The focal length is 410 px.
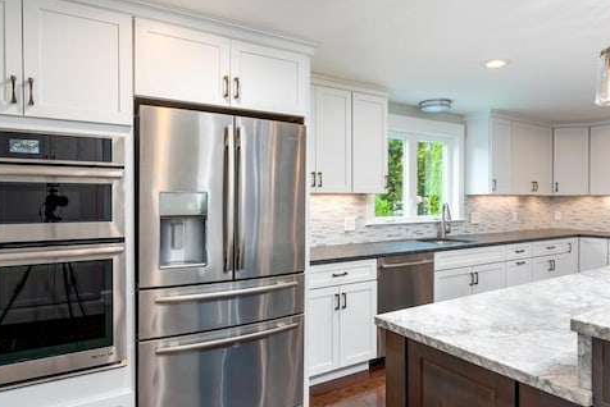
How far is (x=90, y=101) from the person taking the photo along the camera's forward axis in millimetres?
1984

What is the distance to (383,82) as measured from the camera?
3473 millimetres

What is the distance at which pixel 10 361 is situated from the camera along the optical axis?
1816 millimetres

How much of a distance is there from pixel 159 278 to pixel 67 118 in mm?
867

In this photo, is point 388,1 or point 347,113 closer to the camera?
point 388,1

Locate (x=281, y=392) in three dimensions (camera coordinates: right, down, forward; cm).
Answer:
(-14, 113, 246)

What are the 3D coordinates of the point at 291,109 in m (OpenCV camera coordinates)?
(-0.08, -0.58, 2.55)

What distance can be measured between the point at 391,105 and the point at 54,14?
3028 millimetres

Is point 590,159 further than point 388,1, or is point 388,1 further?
point 590,159

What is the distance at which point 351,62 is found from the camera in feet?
9.80

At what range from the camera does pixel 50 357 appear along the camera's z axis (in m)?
1.89

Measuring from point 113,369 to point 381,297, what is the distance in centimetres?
193

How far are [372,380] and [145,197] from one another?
83.8 inches

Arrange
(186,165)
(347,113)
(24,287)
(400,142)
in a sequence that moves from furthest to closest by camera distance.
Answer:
(400,142) > (347,113) > (186,165) > (24,287)

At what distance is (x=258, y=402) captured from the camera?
2364mm

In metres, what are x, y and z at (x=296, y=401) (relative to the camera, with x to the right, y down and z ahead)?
(-0.05, 1.22, 2.53)

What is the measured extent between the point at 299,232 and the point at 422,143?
248 cm

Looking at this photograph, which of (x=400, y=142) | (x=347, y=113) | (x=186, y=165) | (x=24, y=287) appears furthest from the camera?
(x=400, y=142)

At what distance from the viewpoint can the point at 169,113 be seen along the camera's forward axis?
2122 mm

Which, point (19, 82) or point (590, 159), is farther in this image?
point (590, 159)

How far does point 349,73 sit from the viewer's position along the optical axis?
327 cm

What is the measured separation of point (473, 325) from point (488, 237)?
131 inches

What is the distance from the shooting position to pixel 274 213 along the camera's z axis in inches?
95.4
